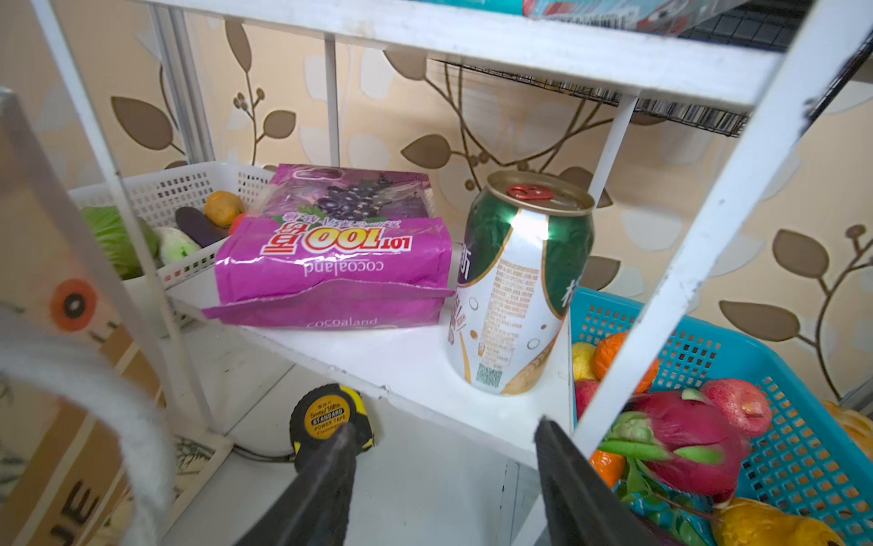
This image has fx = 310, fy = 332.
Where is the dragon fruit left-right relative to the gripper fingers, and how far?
Right by 0.213 metres.
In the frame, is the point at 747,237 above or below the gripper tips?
Above.
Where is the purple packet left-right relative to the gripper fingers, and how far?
Left by 0.062 metres.
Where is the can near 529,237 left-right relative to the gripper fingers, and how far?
Right by 0.038 metres.
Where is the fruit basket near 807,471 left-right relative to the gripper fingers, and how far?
Right by 0.346 metres.
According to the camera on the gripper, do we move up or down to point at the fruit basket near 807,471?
Down.
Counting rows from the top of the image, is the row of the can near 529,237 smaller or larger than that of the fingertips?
Smaller.
